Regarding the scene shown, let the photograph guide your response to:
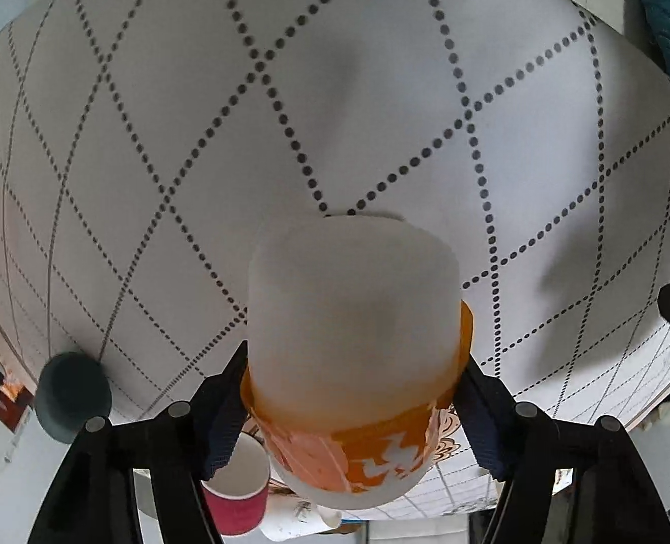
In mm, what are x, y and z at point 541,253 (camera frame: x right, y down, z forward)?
(91, -8, 117)

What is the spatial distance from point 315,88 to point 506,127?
0.225 ft

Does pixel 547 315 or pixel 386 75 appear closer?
pixel 386 75

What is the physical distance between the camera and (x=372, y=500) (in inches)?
3.55

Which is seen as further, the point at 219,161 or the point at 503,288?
the point at 503,288

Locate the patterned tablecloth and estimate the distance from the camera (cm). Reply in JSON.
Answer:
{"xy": [354, 96], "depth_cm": 9.3}

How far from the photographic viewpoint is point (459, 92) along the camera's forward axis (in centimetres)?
8.7

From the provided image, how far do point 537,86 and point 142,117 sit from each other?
15.3cm

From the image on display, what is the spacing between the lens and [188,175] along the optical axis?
11.3cm

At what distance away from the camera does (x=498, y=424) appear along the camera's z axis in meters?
0.07

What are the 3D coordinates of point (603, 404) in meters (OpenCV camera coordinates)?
(0.239, 0.123, 0.186)

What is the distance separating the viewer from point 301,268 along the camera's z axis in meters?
0.09

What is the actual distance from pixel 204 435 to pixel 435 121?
0.12 m

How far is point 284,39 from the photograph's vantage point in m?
0.08

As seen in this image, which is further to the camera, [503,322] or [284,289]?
[503,322]

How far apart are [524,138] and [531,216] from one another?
0.03m

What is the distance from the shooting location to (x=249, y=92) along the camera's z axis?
0.09 meters

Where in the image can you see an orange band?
(362, 442)

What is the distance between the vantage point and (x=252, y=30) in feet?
0.27
